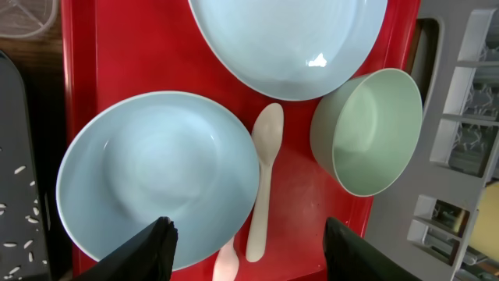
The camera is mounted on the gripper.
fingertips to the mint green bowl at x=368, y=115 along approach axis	18.9 centimetres
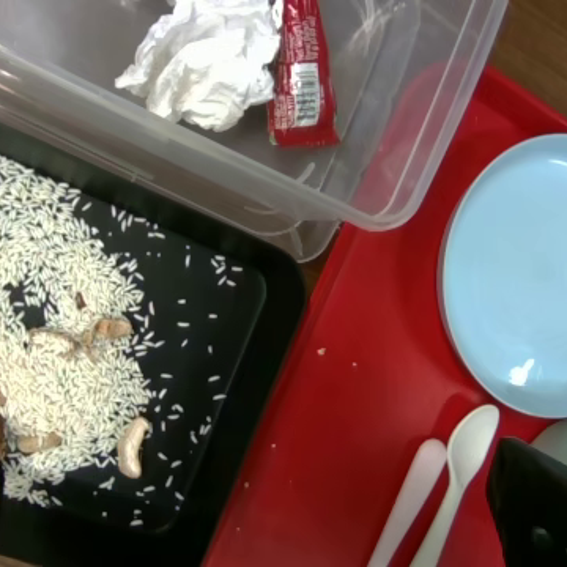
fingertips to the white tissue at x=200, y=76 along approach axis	21.0 centimetres
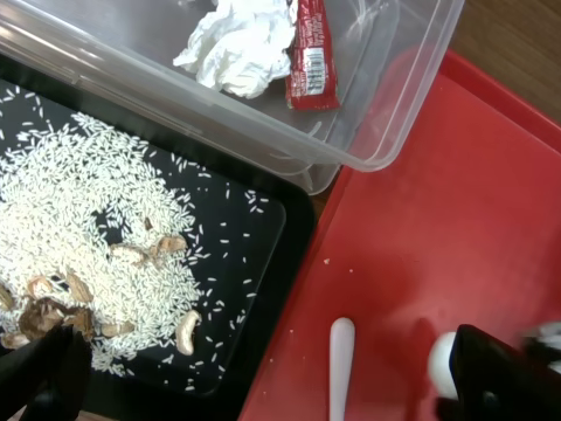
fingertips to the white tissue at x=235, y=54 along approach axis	21.0 centimetres
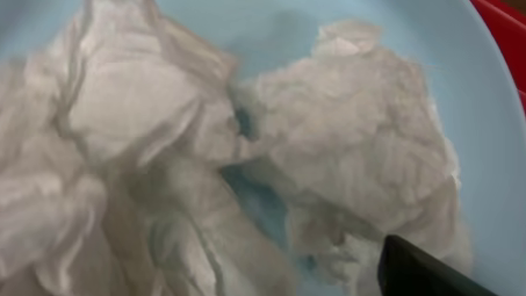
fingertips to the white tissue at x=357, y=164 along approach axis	1.1 centimetres
